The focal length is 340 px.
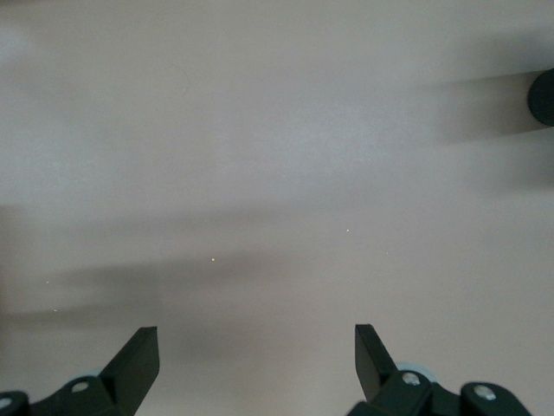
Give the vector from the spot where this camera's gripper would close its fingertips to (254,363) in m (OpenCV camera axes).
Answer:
(-0.034, 0.229, 0.460)

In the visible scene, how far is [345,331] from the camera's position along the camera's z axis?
0.612m

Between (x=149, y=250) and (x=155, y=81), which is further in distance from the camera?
(x=149, y=250)

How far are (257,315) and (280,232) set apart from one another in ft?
0.522

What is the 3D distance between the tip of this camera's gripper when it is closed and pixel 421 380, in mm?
82

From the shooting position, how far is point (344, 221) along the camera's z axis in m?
0.586

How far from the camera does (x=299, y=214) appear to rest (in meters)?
0.587

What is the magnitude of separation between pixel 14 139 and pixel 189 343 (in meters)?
0.478

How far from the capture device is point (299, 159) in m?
0.575

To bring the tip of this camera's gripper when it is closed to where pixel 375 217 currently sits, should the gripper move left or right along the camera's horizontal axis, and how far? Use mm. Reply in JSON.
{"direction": "right", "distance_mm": 178}

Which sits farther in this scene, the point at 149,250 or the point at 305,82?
the point at 149,250

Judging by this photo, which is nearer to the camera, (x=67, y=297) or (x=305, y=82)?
(x=305, y=82)

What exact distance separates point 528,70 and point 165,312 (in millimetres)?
750

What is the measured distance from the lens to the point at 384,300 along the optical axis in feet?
1.976

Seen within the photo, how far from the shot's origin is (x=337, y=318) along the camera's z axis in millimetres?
609

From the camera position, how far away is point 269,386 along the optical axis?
63.0cm

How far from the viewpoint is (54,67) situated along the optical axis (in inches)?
22.25

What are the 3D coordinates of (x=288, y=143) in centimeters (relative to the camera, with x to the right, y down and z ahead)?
(1.6, -11.2, 57.2)

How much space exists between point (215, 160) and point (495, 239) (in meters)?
0.509

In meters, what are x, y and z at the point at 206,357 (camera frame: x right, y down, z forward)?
(-0.136, 0.278, 0.625)

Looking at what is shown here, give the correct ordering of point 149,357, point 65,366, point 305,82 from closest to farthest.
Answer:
point 149,357 < point 305,82 < point 65,366

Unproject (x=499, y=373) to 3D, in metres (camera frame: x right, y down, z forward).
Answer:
(0.409, 0.305, 0.615)

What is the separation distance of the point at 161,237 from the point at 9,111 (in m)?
0.340

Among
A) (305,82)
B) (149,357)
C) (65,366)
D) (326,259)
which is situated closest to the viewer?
(149,357)

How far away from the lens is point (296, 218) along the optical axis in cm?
58.8

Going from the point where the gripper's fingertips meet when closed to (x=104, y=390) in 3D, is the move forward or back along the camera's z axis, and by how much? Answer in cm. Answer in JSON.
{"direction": "back", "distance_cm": 6.0}

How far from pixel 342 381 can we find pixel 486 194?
1.399 feet
